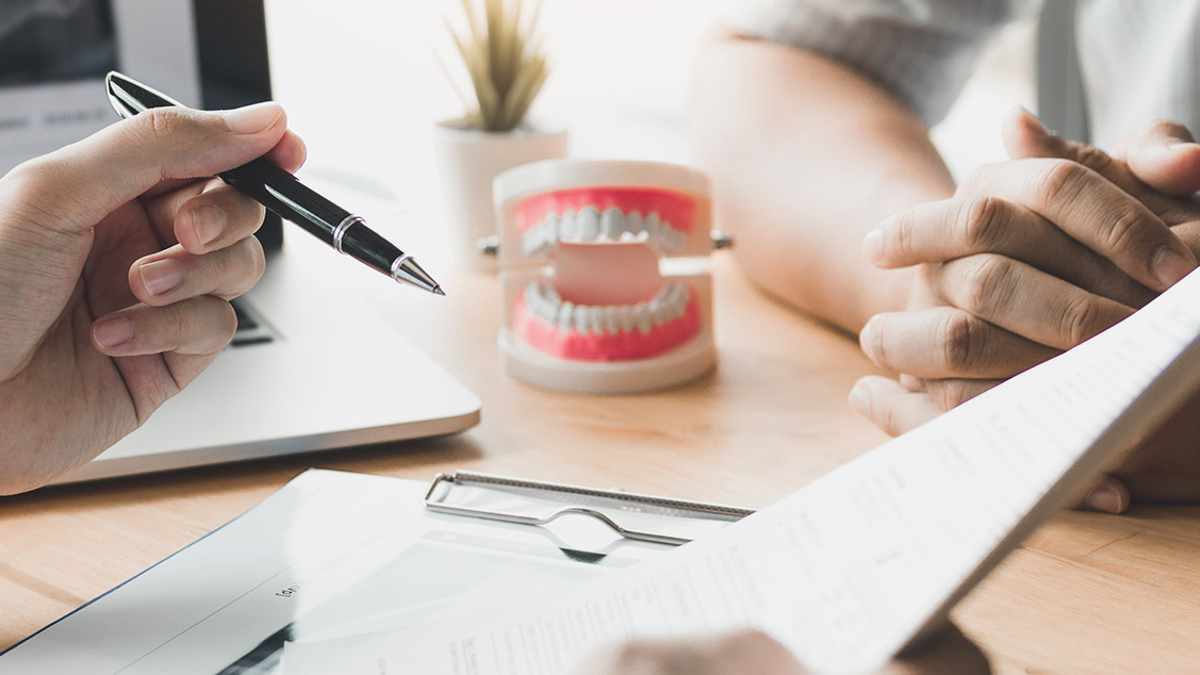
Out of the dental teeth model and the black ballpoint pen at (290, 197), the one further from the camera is the dental teeth model.
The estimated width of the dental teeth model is 81 mm.
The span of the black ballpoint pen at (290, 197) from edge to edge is 11 mm.
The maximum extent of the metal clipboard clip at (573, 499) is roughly 99 mm.
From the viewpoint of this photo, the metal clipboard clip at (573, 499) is 507 mm away.
